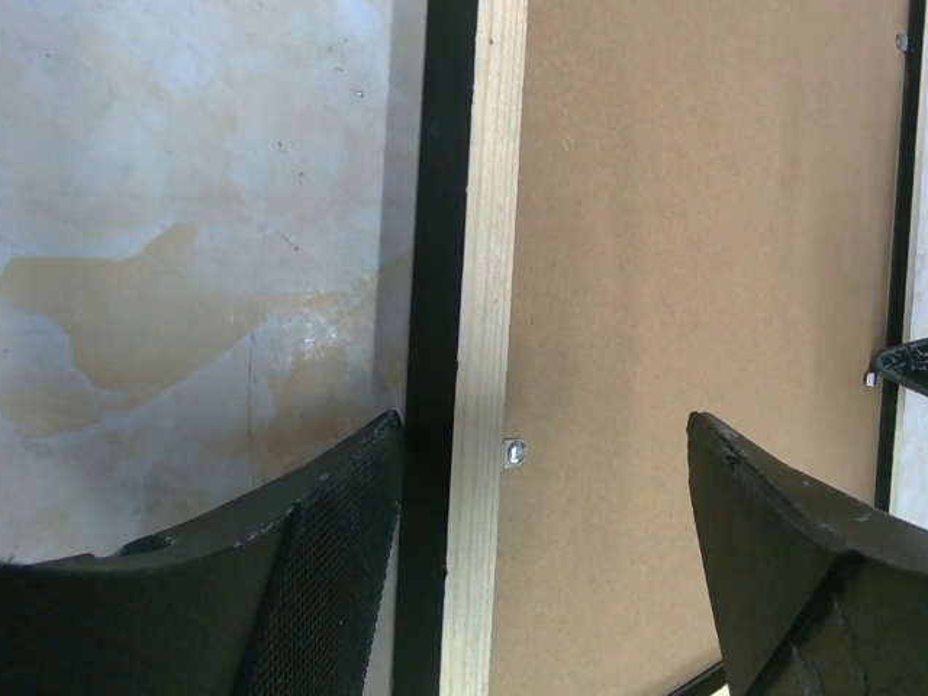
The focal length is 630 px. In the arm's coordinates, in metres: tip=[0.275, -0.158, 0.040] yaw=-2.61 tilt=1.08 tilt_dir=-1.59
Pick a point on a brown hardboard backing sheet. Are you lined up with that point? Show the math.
Brown hardboard backing sheet: at (712, 108)
Where the gripper would land if lowered straight down: (501, 422)
Offset right in the picture ≈ 0.105 m
Offset up in the picture ≈ 0.108 m
Picture right, in the arm's axes = (cos(yaw), sin(yaw)) = (cos(-2.61), sin(-2.61)) = (-0.862, -0.507)
Picture up, in the arm's axes = (-sin(yaw), cos(yaw)) = (0.507, -0.862)
Move = offset right · picture right + offset up · picture up = 0.105 · (-0.862, -0.507) + 0.108 · (0.507, -0.862) = (-0.036, -0.146) m
Target = tip + move = (0.275, -0.158) + (-0.036, -0.146) = (0.239, -0.304) m
Length of the move = √((-0.036)² + (-0.146)²) = 0.150 m
Lined up (within 0.02 m)? 0.150 ≥ 0.02, so no
